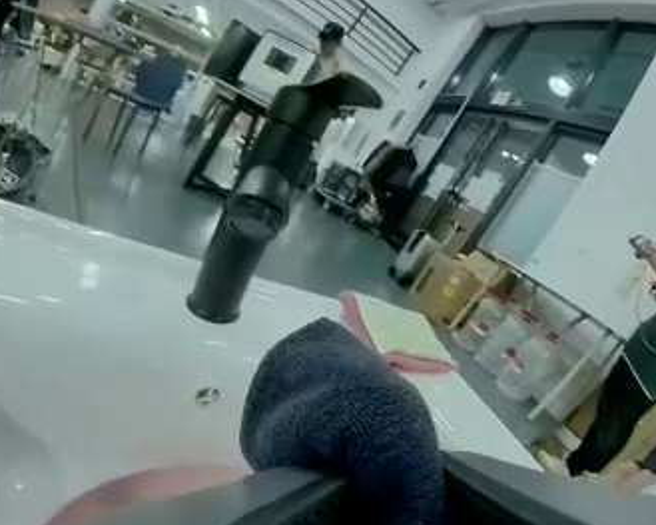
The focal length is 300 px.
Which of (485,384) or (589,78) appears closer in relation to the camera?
(485,384)

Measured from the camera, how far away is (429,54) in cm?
525.9

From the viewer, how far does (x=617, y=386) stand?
1030mm

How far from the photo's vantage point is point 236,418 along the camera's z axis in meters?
0.206

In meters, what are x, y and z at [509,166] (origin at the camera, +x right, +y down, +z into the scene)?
(2.314, -1.345, 3.486)

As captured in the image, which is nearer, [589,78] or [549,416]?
[549,416]

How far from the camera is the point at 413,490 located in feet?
0.241

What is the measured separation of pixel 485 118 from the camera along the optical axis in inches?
160.76

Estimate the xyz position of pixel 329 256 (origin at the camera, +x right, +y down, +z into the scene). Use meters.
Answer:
(0.015, -0.055, 2.736)

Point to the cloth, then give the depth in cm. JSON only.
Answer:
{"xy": [353, 440], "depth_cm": 8.6}

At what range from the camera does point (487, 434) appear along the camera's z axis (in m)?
0.261

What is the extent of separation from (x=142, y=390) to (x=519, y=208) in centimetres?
386.5

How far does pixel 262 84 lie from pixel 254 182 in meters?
2.329

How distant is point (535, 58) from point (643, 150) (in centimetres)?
282.1

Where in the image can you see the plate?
[110, 498]

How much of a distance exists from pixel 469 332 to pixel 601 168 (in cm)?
204.1

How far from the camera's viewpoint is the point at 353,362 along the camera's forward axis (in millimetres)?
104

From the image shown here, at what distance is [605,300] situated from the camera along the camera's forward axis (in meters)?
1.737

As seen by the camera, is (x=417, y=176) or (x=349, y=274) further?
(x=417, y=176)
